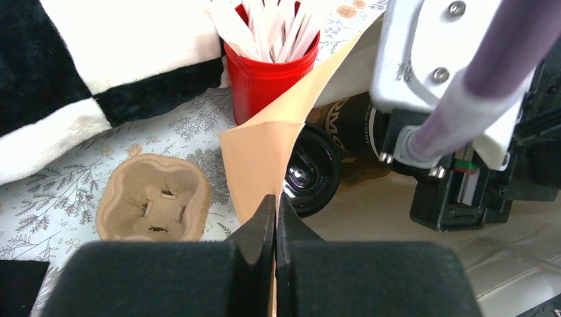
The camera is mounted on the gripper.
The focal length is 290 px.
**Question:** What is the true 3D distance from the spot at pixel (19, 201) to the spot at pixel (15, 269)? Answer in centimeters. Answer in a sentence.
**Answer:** Going straight from the spot at pixel (19, 201) to the spot at pixel (15, 269) covers 8.5 cm.

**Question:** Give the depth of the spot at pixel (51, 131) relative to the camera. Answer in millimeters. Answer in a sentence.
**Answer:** From the viewpoint of this photo, the spot at pixel (51, 131) is 283 mm away.

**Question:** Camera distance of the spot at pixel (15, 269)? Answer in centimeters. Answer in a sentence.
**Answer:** In this image, the depth of the spot at pixel (15, 269) is roughly 31.5 cm.

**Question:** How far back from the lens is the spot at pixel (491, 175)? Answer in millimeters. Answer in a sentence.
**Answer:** The spot at pixel (491, 175) lies at roughly 129 mm from the camera.

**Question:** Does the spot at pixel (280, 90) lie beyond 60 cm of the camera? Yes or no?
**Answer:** No.

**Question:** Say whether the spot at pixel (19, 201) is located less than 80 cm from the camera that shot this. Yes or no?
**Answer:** Yes.

